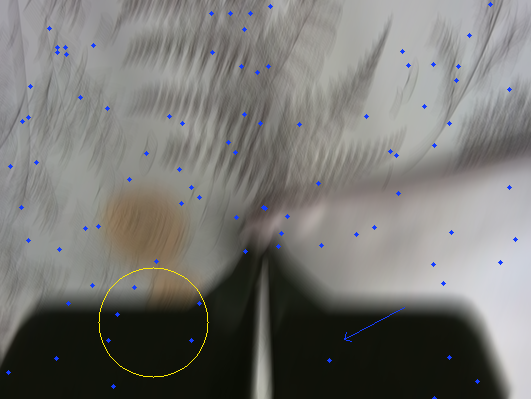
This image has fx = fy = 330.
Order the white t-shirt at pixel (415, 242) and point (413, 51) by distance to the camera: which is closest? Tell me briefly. Going with point (413, 51).
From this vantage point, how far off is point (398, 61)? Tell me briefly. Maybe 124 mm.
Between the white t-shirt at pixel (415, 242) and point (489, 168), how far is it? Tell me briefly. approx 43 mm
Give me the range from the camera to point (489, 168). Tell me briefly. About 135 mm from the camera.
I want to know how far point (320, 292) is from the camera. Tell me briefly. 156 mm.
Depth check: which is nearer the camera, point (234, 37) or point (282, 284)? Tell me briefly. Point (282, 284).
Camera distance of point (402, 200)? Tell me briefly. Close to 139 mm.
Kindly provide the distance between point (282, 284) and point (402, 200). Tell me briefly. Best guess: 75 mm.
